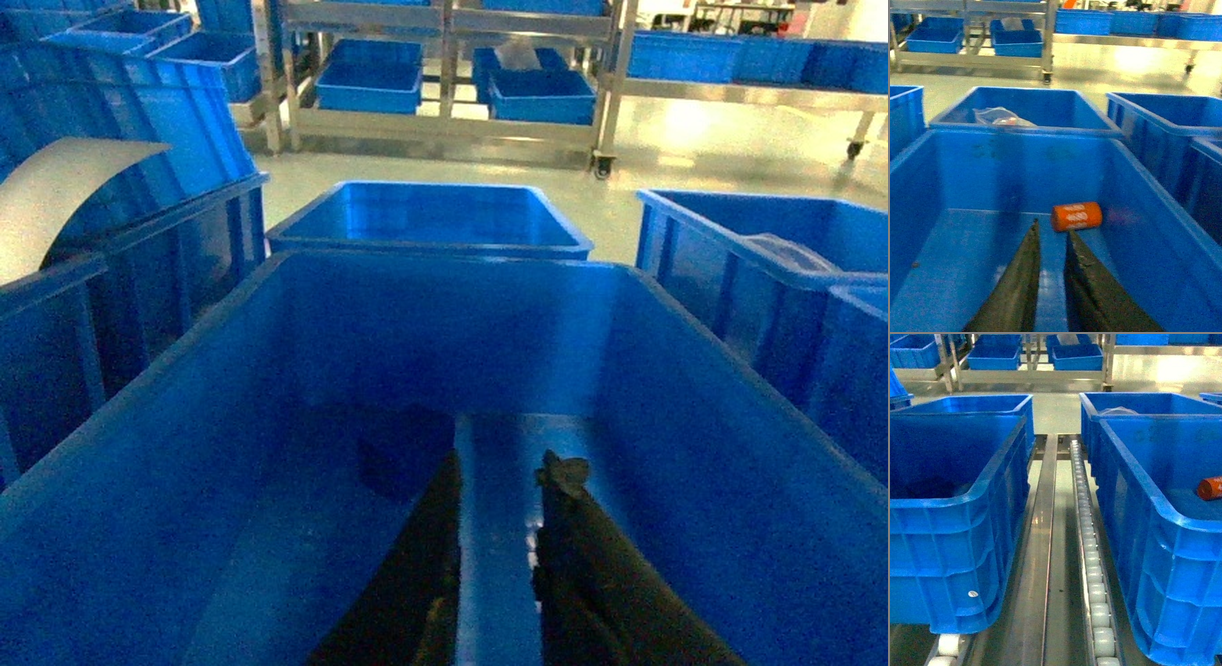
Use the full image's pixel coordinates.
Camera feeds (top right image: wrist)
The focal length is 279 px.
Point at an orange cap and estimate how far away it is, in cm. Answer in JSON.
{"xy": [1076, 216], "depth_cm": 46.6}
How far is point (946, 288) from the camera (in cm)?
36.9
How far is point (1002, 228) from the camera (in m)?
0.49
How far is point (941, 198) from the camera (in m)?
0.51
